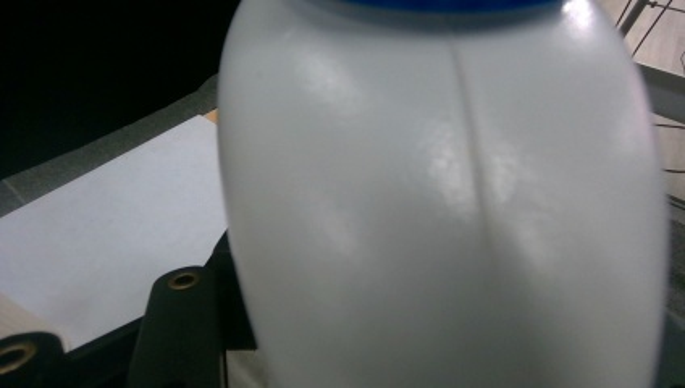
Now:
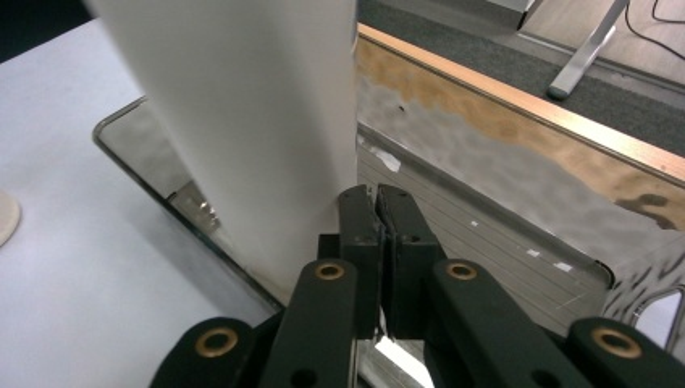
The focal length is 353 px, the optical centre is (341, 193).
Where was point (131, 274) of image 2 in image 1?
out of view
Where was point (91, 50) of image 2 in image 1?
[129, 182]
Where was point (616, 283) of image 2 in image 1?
out of view
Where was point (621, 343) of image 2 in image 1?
on the gripper
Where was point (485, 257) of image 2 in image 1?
out of view
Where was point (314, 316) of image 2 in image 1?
on the gripper
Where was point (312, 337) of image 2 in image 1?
on the gripper
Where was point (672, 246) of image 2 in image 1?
out of view
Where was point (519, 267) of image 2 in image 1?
out of view
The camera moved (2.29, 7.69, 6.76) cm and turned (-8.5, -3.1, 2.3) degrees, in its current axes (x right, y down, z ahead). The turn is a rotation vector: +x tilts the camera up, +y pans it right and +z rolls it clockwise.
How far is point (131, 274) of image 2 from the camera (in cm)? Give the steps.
Match in image 1: out of view, so can't triangulate
Estimated depth ≈ 21.7 cm
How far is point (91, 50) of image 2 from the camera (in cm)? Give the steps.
Match in image 1: (129, 182)
Lens distortion: small
With the camera's turn undone = (129, 182) rotated by (8.5, 3.1, -2.3) degrees = (150, 138)
Disparity in y = 138 - 50 = 88 px
Pixels from centre = 138 - 193 = -55 px
Depth = (focal length · move down - pixels from centre · move ahead) / disparity = (353 · 7.69 - (-55) · 6.76) / 88 = (2714.57 - (-371.8)) / 88 = 3086.37 / 88 = 35.1 cm
